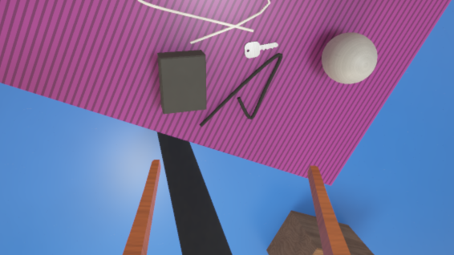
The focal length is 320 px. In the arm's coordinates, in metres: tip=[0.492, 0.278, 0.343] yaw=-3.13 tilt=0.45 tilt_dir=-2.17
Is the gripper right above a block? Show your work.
Block: pixel (182, 81)
Where the gripper would land: (164, 42)
Offset right in the image ≈ 0.017 m
Offset up in the image ≈ -0.042 m
Image right, in the arm's axes = (cos(yaw), sin(yaw)) = (cos(-3.13), sin(-3.13)) = (-1.000, -0.012)
Image up, in the arm's axes = (-sin(yaw), cos(yaw)) = (0.012, -1.000)
Move = offset right × image right + offset up × image up = 0.017 × (-1.000, -0.012) + (-0.042) × (0.012, -1.000) = (-0.018, 0.042) m
Target = tip + move = (0.492, 0.278) + (-0.018, 0.042) = (0.474, 0.320) m
Length of the move = √((-0.018)² + 0.042²) = 0.046 m
Lined up (within 0.02 m)? 0.046 ≥ 0.02, so no
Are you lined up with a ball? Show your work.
Ball: pixel (349, 58)
Where the gripper would land: (164, 42)
Offset right in the image ≈ 0.217 m
Offset up in the image ≈ -0.014 m
Image right, in the arm's axes = (cos(yaw), sin(yaw)) = (cos(-3.13), sin(-3.13)) = (-1.000, -0.012)
Image up, in the arm's axes = (-sin(yaw), cos(yaw)) = (0.012, -1.000)
Move = offset right × image right + offset up × image up = 0.217 × (-1.000, -0.012) + (-0.014) × (0.012, -1.000) = (-0.217, 0.011) m
Target = tip + move = (0.492, 0.278) + (-0.217, 0.011) = (0.275, 0.289) m
Length of the move = √((-0.217)² + 0.011²) = 0.217 m
Lined up (within 0.02 m)? 0.217 ≥ 0.02, so no
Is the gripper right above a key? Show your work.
Key: pixel (257, 48)
Where the gripper would land: (164, 42)
Offset right in the image ≈ 0.120 m
Offset up in the image ≈ -0.011 m
Image right, in the arm's axes = (cos(yaw), sin(yaw)) = (cos(-3.13), sin(-3.13)) = (-1.000, -0.012)
Image up, in the arm's axes = (-sin(yaw), cos(yaw)) = (0.012, -1.000)
Move = offset right × image right + offset up × image up = 0.120 × (-1.000, -0.012) + (-0.011) × (0.012, -1.000) = (-0.120, 0.010) m
Target = tip + move = (0.492, 0.278) + (-0.120, 0.010) = (0.372, 0.288) m
Length of the move = √((-0.120)² + 0.010²) = 0.120 m
Lined up (within 0.02 m)? 0.120 ≥ 0.02, so no
